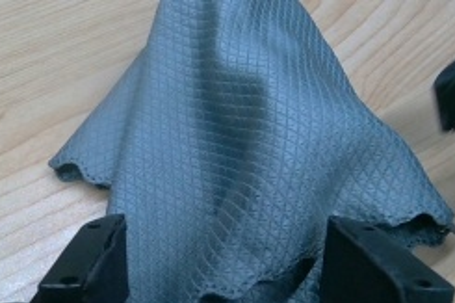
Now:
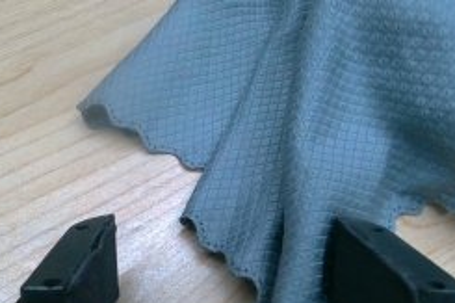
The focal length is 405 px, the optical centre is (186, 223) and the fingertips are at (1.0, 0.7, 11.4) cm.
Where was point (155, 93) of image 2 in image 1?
[124, 150]
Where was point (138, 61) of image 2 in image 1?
[107, 115]
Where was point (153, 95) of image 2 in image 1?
[122, 151]
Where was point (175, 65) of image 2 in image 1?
[142, 123]
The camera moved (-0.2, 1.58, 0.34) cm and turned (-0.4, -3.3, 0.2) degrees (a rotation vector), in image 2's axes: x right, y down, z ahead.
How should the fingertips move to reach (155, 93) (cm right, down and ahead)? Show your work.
In image 1: (124, 150)
Lens distortion: small
Without the rotation = (124, 150) rotated by (0.4, 3.3, -0.2) degrees = (147, 148)
Parallax in y = 148 - 93 = 55 px
Pixels from centre = 148 - 223 = -75 px
Depth = (focal length * move down - pixels from centre * move ahead) / parallax = (405 * 1.58 - (-75) * 0.34) / 55 = (639.9 - (-25.5)) / 55 = 665.4 / 55 = 12.1 cm
Right of the camera = (x - centre x) * depth / focal length = (155 - 186) * 12.1 / 405 = -0.9 cm
Down from the camera = (y - centre y) * depth / focal length = (93 - 223) * 12.1 / 405 = -3.9 cm
From the fingertips = (right, down, depth) - fingertips = (-0.9, -3.9, 12.1) - (1.0, 0.7, 11.4) = (-1.9, -4.6, 0.7) cm
Between the fingers? no
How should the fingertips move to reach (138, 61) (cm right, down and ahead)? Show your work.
In image 1: (107, 115)
Lens distortion: small
Without the rotation = (107, 115) rotated by (0.4, 3.3, -0.2) degrees = (130, 113)
Parallax in y = 113 - 61 = 52 px
Pixels from centre = 113 - 223 = -110 px
Depth = (focal length * move down - pixels from centre * move ahead) / parallax = (405 * 1.58 - (-110) * 0.34) / 52 = (639.9 - (-37.4)) / 52 = 677.3 / 52 = 13.0 cm
Right of the camera = (x - centre x) * depth / focal length = (138 - 186) * 13.0 / 405 = -1.5 cm
Down from the camera = (y - centre y) * depth / focal length = (61 - 223) * 13.0 / 405 = -5.2 cm
From the fingertips = (right, down, depth) - fingertips = (-1.5, -5.2, 13.0) - (1.0, 0.7, 11.4) = (-2.5, -5.9, 1.6) cm
Between the fingers? no
